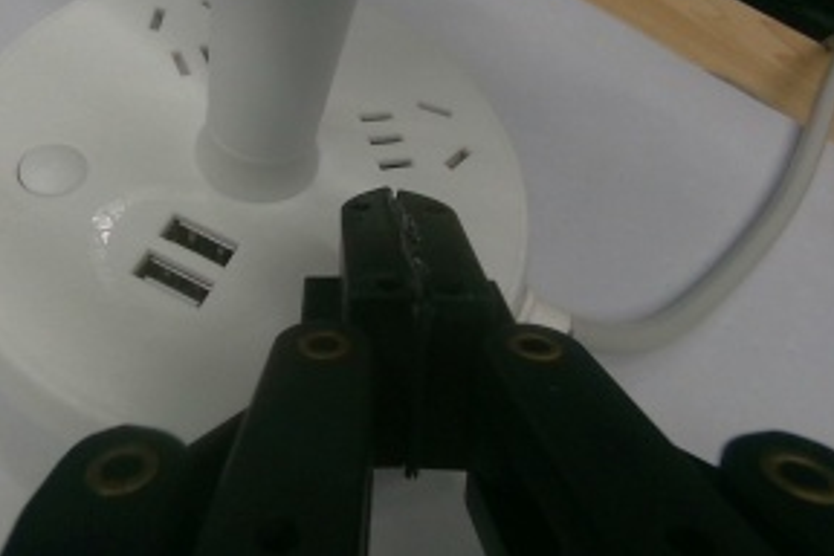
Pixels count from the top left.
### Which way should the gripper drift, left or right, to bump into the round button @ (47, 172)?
left

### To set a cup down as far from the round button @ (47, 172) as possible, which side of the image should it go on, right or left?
right

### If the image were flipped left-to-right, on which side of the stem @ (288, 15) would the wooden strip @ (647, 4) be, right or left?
left

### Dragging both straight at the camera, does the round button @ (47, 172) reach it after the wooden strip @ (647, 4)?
no

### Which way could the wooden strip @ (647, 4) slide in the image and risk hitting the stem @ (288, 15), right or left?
left

